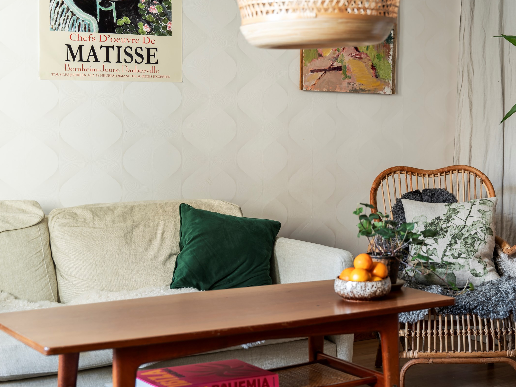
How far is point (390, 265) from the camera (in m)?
3.369
